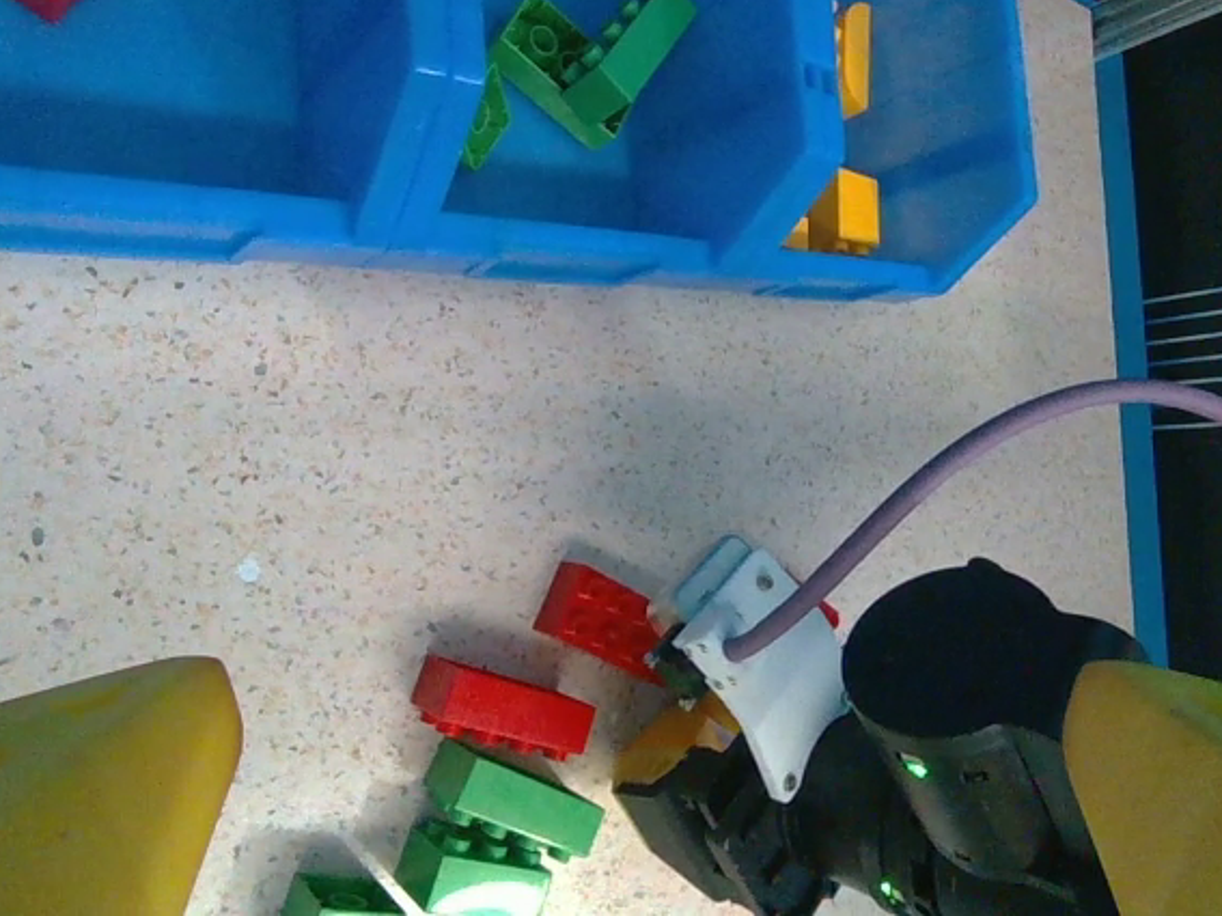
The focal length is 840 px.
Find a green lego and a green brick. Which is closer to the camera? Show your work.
Green lego: pixel (475, 787), depth: about 30.2 cm
Green brick: pixel (615, 70), depth: about 33.3 cm
Depths: 30.2 < 33.3
Closer to the camera: green lego
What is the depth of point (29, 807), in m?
0.06
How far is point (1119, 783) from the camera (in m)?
0.08
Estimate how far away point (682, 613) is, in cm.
28.5
